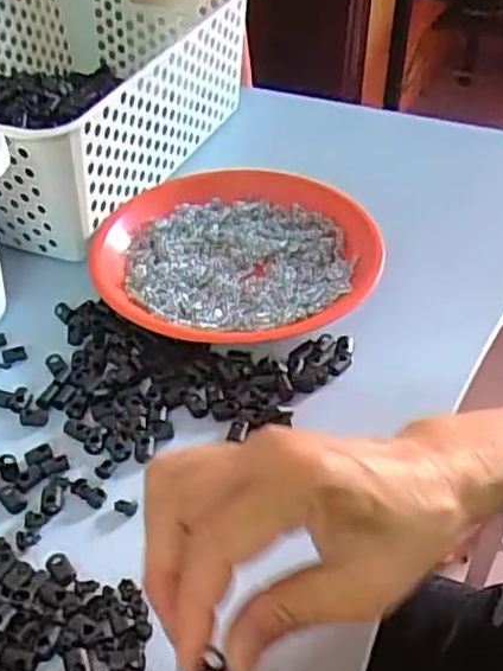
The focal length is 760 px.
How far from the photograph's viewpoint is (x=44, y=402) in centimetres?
44.4

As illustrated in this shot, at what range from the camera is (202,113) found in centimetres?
64.5

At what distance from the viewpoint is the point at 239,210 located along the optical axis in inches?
22.58

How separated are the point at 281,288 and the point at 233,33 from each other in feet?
0.831

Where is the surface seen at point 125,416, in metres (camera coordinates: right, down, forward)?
(-0.073, 0.047, 0.434)

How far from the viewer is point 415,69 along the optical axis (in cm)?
199.6

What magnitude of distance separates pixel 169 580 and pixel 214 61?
472mm

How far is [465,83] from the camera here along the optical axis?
2119 mm

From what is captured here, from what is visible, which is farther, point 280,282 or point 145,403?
point 280,282

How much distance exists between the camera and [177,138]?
2.016 ft

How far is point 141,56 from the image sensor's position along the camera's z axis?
0.718 m

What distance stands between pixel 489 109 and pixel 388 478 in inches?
86.65

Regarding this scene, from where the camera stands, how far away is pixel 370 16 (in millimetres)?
1741

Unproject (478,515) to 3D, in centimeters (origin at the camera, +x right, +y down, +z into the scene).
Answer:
(8.8, 7.0, 30.0)

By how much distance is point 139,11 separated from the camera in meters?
0.708

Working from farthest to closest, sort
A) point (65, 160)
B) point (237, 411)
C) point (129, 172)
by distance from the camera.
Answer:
point (129, 172) > point (65, 160) > point (237, 411)

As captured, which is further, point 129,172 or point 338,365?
point 129,172

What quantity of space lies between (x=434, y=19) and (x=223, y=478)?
179.1cm

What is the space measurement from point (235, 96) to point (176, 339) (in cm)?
31.5

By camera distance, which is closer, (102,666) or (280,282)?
(102,666)

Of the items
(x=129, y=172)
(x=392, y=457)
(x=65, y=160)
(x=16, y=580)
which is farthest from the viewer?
(x=129, y=172)

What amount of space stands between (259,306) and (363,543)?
0.249 meters

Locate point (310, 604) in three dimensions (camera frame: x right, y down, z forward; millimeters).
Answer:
(21, 96, 269)
